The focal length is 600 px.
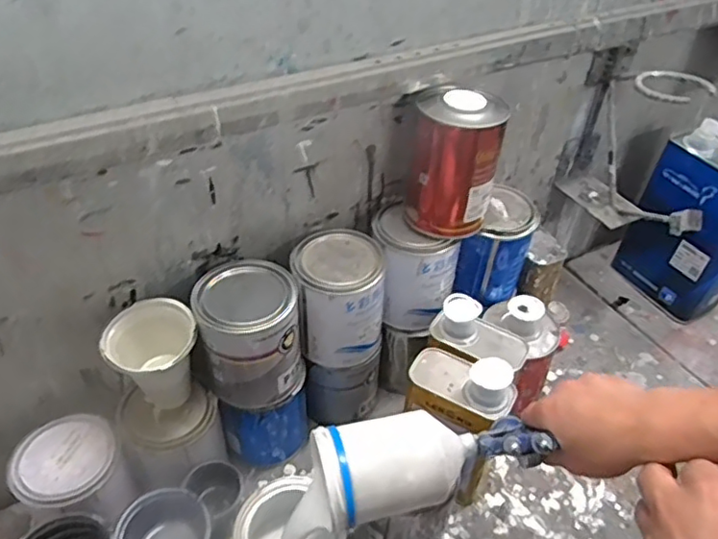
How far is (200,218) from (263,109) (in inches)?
5.76

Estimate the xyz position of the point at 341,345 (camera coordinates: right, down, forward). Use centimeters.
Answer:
(-2.0, 9.0, 70.4)

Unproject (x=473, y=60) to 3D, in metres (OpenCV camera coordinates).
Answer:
(0.125, -0.227, 0.658)

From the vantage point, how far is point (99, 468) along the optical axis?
25.12 inches

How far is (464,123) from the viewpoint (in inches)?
24.35

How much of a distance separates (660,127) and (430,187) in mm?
549

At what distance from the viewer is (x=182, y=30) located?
1.700ft

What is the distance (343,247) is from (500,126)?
0.22 metres

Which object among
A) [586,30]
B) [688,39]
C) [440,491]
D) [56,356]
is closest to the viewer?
[440,491]

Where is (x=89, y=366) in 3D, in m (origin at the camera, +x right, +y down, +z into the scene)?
(-0.300, 0.109, 0.673)

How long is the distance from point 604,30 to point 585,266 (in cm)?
46.7

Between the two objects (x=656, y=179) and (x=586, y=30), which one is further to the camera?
(x=656, y=179)

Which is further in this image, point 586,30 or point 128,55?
point 586,30

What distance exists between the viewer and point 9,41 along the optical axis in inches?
18.01

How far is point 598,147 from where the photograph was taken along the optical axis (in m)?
0.93

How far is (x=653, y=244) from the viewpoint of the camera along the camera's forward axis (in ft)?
3.43

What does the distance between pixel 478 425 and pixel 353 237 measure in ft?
0.84

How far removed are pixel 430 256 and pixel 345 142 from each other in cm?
16.2

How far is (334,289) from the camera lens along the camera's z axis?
2.118ft

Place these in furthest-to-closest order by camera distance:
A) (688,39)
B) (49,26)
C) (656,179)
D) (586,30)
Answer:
(656,179), (688,39), (586,30), (49,26)

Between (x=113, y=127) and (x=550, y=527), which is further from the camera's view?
(x=550, y=527)

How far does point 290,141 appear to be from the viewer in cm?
64.8

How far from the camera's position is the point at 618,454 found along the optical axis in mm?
440
